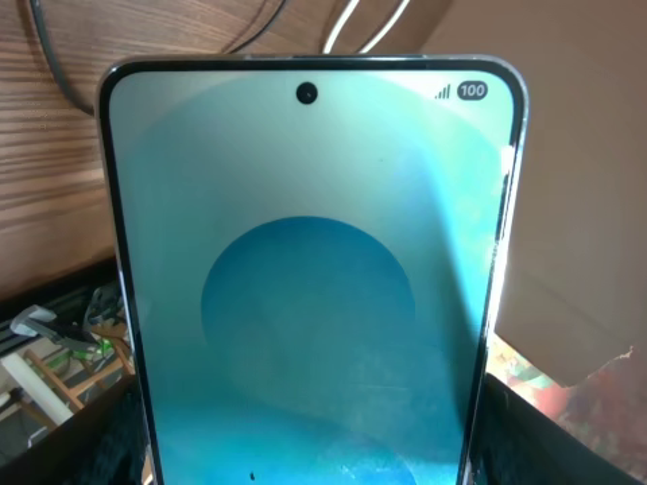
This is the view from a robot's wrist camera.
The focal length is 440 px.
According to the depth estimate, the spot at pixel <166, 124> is 6.8 cm from the camera.
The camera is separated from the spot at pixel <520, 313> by 87.5 cm.
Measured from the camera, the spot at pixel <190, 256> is 7.4 cm away.
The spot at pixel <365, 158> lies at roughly 7.0 cm from the camera.
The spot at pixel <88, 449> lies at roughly 6.4 cm from the camera.
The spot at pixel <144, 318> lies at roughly 7.7 cm from the camera.
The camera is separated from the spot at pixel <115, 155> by 6.9 cm.
